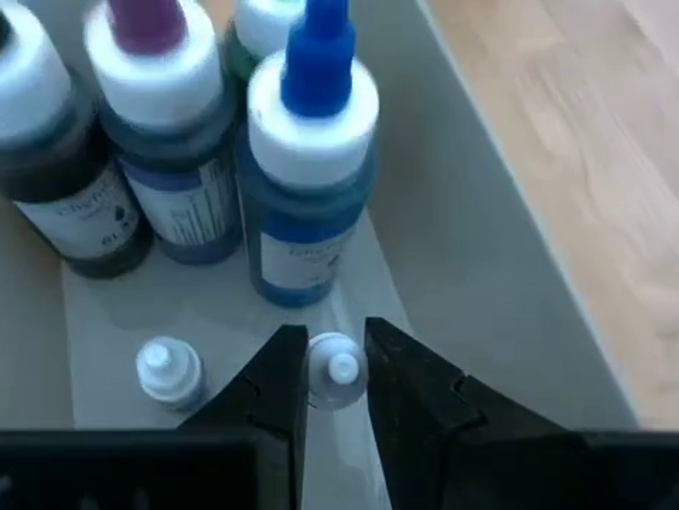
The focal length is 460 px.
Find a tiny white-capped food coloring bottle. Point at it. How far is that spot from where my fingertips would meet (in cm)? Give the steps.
Where the fingertips would meet: at (335, 335), depth ≈ 10.9 cm
Tiny white-capped food coloring bottle: at (166, 371), depth ≈ 13.2 cm
Forward = object depth − fingertip depth = 13.2 − 10.9 = 2.3 cm
Right of the fingertips ≈ -4.7 cm
Down from the fingertips ≈ 1.5 cm
Total distance = √(forward² + right² + down²) = √(2.3² + (-4.7)² + 1.5²) = 5.4 cm
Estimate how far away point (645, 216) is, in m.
0.20
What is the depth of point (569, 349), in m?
0.10
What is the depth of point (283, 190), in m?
0.10
